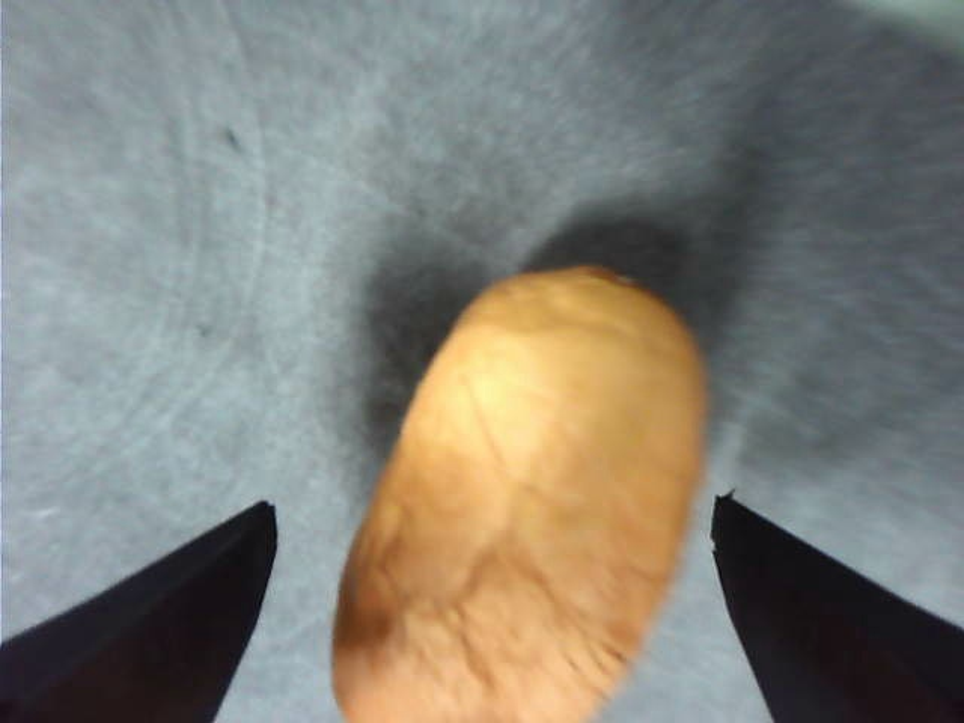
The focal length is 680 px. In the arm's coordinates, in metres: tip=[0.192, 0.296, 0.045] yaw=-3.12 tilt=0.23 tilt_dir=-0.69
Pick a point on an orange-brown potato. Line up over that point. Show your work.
Orange-brown potato: at (527, 514)
Spot straight below the gripper: (499, 522)
Error right in the image ≈ 0.008 m
Error up in the image ≈ 0.013 m
Image right, in the arm's axes = (cos(yaw), sin(yaw)) = (cos(-3.12), sin(-3.12)) = (-1.000, -0.022)
Image up, in the arm's axes = (-sin(yaw), cos(yaw)) = (0.022, -1.000)
Move = error right × image right + error up × image up = 0.008 × (-1.000, -0.022) + 0.013 × (0.022, -1.000) = (-0.008, -0.013) m
New position = tip + move = (0.192, 0.296) + (-0.008, -0.013) = (0.184, 0.283) m
Length of the move = √((-0.008)² + (-0.013)²) = 0.015 m
Lined up already (within 0.02 m)? 0.015 < 0.02, so yes
